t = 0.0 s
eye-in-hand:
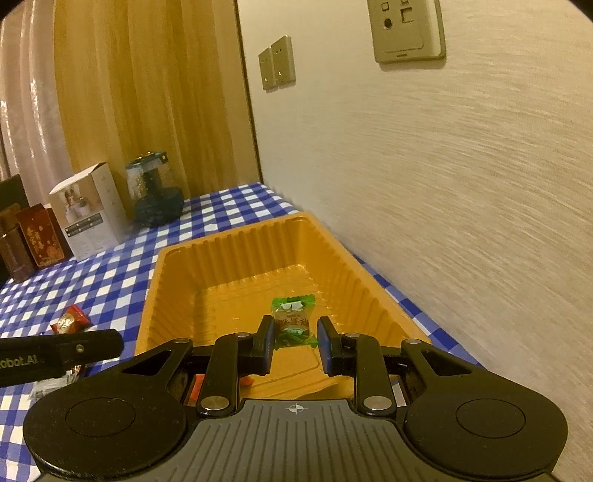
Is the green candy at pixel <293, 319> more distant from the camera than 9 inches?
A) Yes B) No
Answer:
B
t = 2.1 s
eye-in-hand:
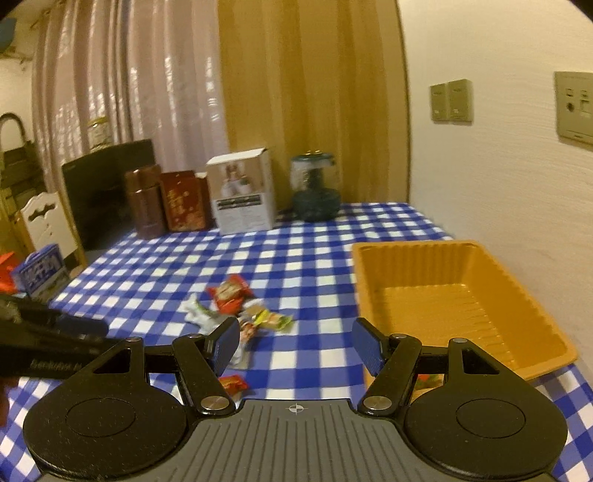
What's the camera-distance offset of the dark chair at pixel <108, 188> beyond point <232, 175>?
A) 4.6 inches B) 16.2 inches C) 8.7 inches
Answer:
C
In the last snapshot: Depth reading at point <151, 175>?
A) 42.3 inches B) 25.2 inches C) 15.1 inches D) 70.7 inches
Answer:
B
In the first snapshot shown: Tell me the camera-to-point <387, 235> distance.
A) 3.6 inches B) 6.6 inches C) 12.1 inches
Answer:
C
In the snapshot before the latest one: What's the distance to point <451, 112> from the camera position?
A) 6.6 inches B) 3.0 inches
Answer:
A
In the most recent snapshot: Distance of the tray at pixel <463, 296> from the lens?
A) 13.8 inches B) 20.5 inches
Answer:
A
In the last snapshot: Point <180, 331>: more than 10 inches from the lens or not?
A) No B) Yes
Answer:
B
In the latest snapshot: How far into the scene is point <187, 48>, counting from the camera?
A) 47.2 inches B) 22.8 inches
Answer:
A
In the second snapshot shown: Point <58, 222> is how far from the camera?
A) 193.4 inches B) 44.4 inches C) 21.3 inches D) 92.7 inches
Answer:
B
